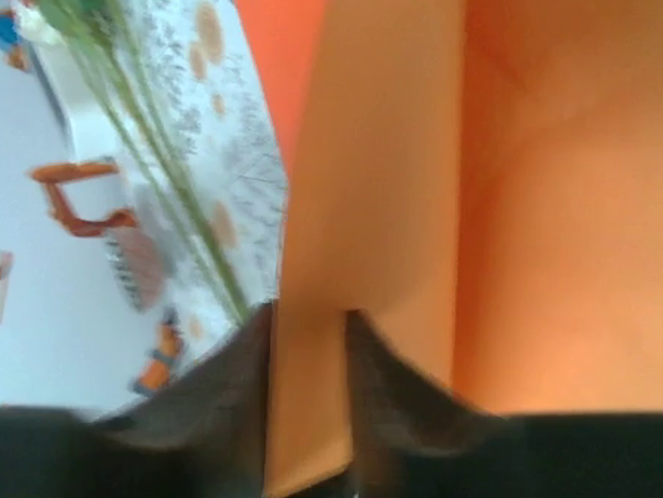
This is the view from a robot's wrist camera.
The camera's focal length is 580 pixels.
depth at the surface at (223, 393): 8.8 centimetres.
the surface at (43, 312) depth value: 82.7 centimetres.
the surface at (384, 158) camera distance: 15.4 centimetres.
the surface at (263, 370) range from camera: 9.8 centimetres.
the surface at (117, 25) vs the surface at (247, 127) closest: The surface at (247, 127).
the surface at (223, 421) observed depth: 7.6 centimetres.
